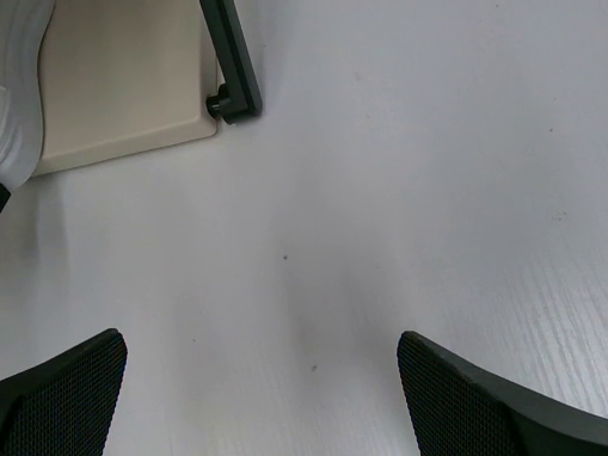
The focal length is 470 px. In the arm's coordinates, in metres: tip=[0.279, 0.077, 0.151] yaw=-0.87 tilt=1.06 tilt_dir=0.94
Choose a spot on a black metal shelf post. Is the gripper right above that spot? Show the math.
Black metal shelf post: pixel (237, 102)
Going straight down, the gripper lands at: (352, 346)
Error right in the image: about -0.064 m
Error up in the image: about 0.154 m
Image right, in the arm's axes = (cos(yaw), sin(yaw)) = (cos(-0.87), sin(-0.87)) = (0.645, -0.764)
Image up, in the arm's axes = (-sin(yaw), cos(yaw)) = (0.764, 0.645)
Move = error right * image right + error up * image up = -0.064 * (0.645, -0.764) + 0.154 * (0.764, 0.645) = (0.076, 0.148) m
Goal = tip + move = (0.279, 0.077) + (0.076, 0.148) = (0.355, 0.225) m
Length of the move = sqrt(0.076^2 + 0.148^2) = 0.166 m
Lined up (within 0.02 m)? 0.166 >= 0.02, so no
